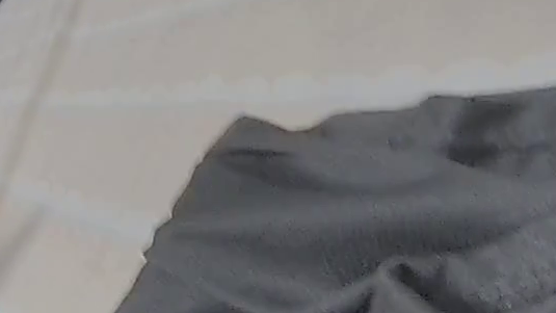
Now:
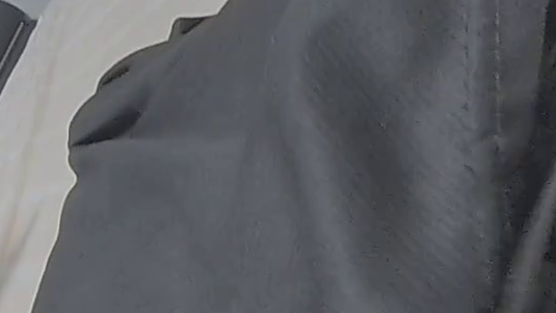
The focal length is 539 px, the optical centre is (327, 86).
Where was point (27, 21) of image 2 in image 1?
out of view
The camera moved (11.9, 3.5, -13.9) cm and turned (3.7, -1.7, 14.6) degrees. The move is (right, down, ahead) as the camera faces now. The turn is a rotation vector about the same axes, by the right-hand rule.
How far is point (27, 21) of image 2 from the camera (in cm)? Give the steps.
In image 1: out of view, so can't triangulate
Depth ~ 233.8 cm
